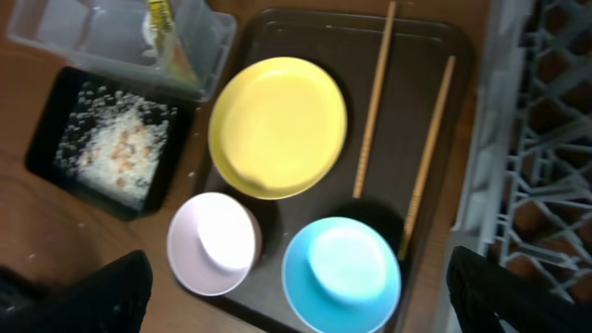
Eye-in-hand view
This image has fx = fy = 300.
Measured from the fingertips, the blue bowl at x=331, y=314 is 26.6 cm away.
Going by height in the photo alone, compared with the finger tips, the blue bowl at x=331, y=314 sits lower.
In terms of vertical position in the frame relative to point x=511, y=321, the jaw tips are further up.
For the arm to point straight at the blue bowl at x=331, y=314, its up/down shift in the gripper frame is 21.1 cm down.
